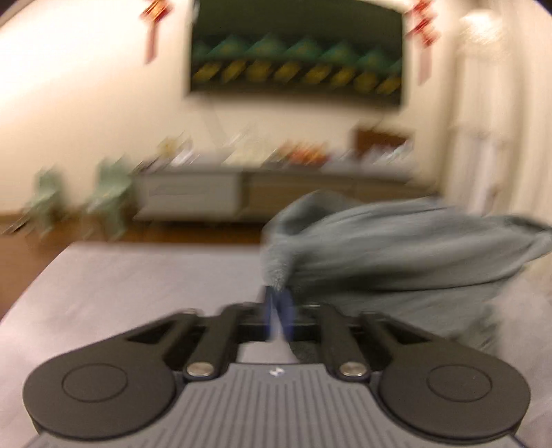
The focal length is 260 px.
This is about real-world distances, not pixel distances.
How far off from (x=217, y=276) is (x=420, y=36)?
72.93 inches

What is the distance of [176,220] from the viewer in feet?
4.989

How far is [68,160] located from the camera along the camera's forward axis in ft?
4.732

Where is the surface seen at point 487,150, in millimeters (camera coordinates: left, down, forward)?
(-1240, -509, 1102)

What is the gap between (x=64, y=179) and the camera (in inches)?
59.11

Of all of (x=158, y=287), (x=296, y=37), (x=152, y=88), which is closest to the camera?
(x=158, y=287)

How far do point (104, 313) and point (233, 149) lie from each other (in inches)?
51.64

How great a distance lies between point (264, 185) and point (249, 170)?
0.101 m

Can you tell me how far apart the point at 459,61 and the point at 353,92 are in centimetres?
93.2

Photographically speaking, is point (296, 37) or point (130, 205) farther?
point (130, 205)

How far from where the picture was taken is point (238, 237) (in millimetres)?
1401

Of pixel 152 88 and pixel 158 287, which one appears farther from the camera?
pixel 152 88

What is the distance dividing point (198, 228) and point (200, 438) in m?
1.508

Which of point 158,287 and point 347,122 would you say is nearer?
point 158,287

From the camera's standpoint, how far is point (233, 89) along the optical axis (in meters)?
1.272

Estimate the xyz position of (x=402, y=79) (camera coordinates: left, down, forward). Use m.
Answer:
(-0.735, -0.934, 1.204)

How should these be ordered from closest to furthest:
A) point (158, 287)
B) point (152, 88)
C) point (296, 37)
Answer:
point (158, 287), point (296, 37), point (152, 88)

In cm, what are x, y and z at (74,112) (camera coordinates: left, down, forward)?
(150.2, -90.4, 128.7)

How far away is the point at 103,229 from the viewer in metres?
1.433

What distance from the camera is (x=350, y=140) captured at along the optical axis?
148.8 centimetres

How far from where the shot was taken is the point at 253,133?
1308 mm

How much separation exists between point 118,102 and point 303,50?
1.222 m

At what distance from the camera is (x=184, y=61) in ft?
4.064
